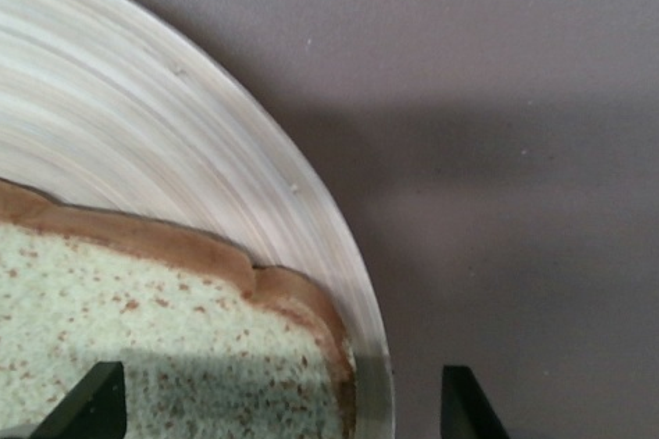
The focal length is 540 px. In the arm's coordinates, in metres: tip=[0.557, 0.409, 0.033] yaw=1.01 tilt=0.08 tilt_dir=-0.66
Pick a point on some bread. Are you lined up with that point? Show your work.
Bread: pixel (111, 334)
Going straight down, the gripper lands at: (287, 377)
Offset right in the picture ≈ -0.050 m
Offset up in the picture ≈ 0.018 m
Picture right, in the arm's axes = (cos(yaw), sin(yaw)) = (cos(1.01), sin(1.01)) = (0.532, 0.847)
Picture up, in the arm's axes = (-sin(yaw), cos(yaw)) = (-0.847, 0.532)
Move = offset right × picture right + offset up × picture up = -0.050 × (0.532, 0.847) + 0.018 × (-0.847, 0.532) = (-0.042, -0.033) m
Goal = tip + move = (0.557, 0.409) + (-0.042, -0.033) = (0.515, 0.376) m
Length of the move = √((-0.042)² + (-0.033)²) = 0.053 m
Lined up (within 0.02 m)? 0.053 ≥ 0.02, so no
